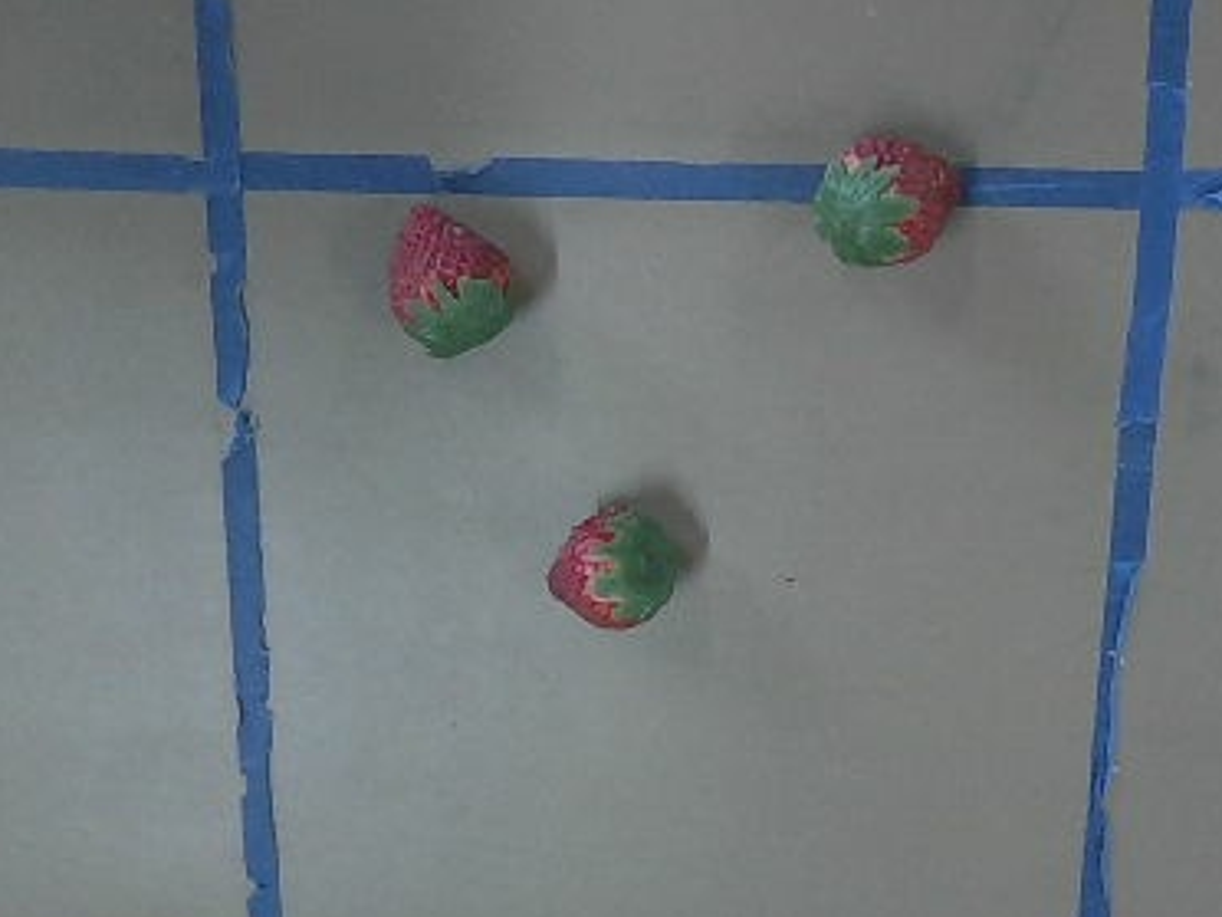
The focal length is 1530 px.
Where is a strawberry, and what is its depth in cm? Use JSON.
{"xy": [885, 198], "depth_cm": 36.3}
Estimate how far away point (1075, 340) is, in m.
0.401
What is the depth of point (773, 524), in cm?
41.5
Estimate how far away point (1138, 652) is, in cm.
42.1
